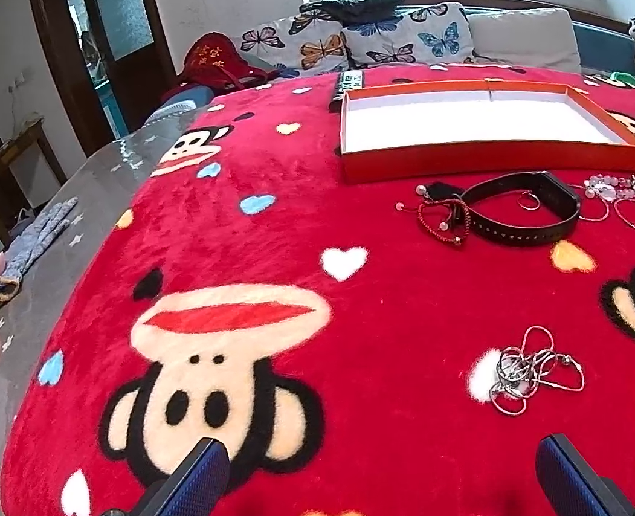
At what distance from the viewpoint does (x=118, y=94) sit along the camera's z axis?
2354 mm

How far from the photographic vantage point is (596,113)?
0.33 m

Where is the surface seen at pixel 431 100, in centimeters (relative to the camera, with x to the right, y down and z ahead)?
(13.3, -20.5, 42.7)

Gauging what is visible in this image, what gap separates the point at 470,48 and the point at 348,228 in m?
1.76

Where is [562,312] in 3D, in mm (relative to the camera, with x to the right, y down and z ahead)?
(134, 26, 171)

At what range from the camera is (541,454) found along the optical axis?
0.296 feet

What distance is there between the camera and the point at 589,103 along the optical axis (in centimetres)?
33.6

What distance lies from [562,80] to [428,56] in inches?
47.01

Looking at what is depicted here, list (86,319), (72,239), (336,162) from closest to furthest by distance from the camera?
(86,319) → (336,162) → (72,239)

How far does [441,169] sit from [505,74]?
39.7 centimetres

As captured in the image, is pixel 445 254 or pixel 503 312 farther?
pixel 445 254

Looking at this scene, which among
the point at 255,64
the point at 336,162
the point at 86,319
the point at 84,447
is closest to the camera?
the point at 84,447

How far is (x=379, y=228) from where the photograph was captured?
0.837ft

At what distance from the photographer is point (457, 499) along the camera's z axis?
0.12m

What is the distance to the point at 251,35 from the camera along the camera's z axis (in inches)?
62.15

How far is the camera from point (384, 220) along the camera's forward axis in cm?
26.1

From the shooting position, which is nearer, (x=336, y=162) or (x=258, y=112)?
(x=336, y=162)

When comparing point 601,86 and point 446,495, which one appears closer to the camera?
point 446,495

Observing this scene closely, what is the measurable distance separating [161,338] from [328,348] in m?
0.11

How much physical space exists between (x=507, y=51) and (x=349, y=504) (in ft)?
6.50

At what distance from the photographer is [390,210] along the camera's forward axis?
269mm

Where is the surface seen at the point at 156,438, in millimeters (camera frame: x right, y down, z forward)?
(-91, 91, 170)
